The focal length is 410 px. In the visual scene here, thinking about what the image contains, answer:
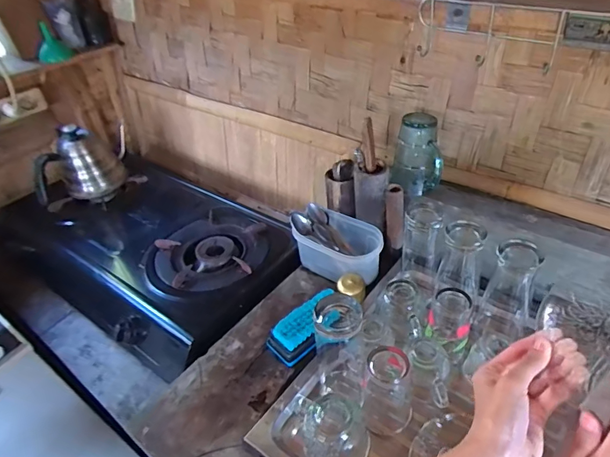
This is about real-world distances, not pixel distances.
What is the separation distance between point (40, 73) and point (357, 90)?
86.7cm

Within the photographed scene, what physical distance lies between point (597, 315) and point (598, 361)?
37 millimetres

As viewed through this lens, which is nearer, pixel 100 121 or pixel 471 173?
pixel 471 173

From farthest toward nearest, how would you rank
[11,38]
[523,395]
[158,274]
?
[11,38], [158,274], [523,395]

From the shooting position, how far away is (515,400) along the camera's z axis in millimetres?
309

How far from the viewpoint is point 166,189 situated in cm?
108.5

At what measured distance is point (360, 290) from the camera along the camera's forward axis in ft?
2.155

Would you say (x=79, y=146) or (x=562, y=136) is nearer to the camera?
(x=562, y=136)

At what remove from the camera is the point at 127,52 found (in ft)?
3.892

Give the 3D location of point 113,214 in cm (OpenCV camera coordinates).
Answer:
(-50.4, -3.8, 112.8)

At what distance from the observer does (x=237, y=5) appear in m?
0.879

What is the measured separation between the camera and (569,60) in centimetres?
53.9

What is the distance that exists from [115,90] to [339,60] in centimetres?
85.9

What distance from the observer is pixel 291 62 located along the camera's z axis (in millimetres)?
848

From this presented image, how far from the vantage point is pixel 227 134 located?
3.475ft

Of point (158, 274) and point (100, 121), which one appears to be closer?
point (158, 274)

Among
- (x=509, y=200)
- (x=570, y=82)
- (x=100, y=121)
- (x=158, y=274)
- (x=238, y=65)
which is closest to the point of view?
(x=570, y=82)

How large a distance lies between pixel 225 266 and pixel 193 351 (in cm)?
20.4

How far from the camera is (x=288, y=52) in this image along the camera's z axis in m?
0.846

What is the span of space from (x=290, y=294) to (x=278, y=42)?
1.718ft

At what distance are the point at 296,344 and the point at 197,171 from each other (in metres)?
0.767

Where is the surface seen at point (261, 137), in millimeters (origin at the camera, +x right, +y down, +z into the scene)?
(-102, -217, 981)

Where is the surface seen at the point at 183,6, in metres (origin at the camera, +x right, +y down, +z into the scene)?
(-0.279, -0.514, 0.969)
